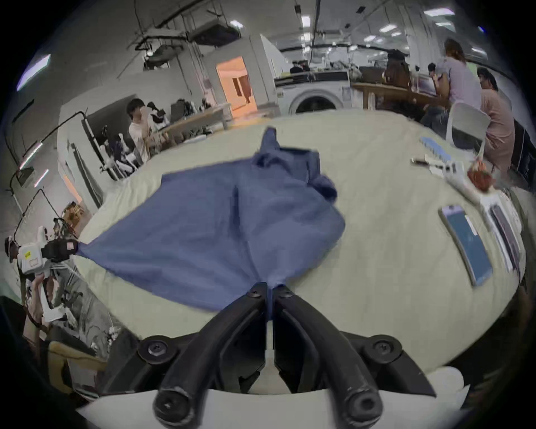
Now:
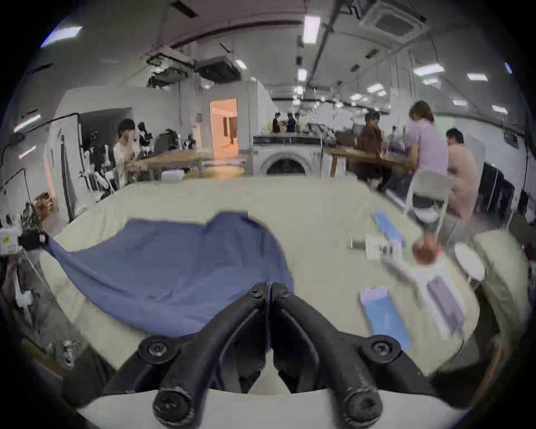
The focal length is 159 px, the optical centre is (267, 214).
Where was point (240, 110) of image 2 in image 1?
[249, 67]
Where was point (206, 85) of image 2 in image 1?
[206, 51]
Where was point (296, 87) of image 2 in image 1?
[302, 35]
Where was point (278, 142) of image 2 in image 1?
[302, 80]
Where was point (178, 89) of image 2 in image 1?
[178, 63]
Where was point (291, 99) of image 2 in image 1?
[300, 47]
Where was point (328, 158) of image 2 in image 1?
[358, 93]
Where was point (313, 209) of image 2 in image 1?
[360, 132]
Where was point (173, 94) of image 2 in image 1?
[173, 69]
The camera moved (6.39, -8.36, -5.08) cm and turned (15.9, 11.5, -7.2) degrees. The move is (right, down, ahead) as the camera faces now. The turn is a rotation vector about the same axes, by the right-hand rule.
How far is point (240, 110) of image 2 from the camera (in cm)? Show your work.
Same point in image 1: (249, 67)
Lens distortion: too large to triangulate
Estimated depth ≈ 514.1 cm
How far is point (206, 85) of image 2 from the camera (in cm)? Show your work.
Same point in image 1: (206, 51)
Lens distortion: too large to triangulate
Estimated depth ≈ 457.2 cm
